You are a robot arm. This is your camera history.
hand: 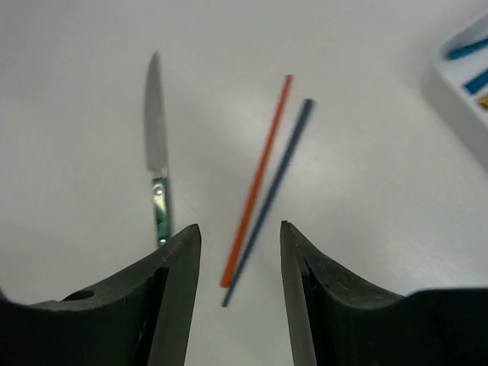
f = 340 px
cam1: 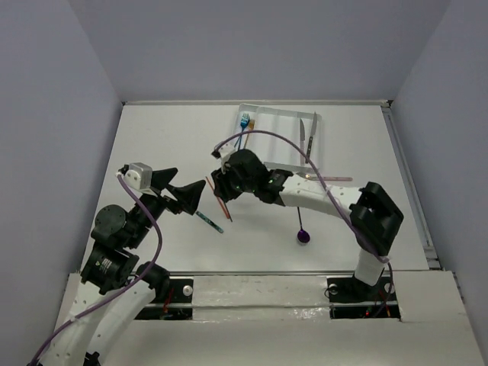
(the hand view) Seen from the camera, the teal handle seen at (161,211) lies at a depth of 0.302 m.
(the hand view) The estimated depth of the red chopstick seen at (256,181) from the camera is 0.286 m.
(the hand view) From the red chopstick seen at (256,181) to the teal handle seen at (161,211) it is 0.089 m.
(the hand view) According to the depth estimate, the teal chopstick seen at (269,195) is 0.282 m from the camera.
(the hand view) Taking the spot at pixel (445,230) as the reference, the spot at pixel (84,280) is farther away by 0.063 m.
